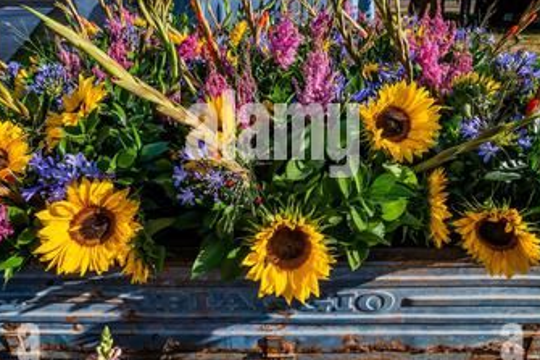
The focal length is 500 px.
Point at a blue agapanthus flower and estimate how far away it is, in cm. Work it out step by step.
Position in the image: (60, 175)
Endpoints: (23, 189), (95, 165)
Size in the image = √((95 - 23)² + (189 - 165)²) = 76 px
Physical size ≈ 13.7 cm
Depth = focal length · physical size / size in the image = 500 · 13.7 / 76 = 90.1 cm
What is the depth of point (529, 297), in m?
1.024
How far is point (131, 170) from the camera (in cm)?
95.3
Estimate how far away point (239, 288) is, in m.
1.015
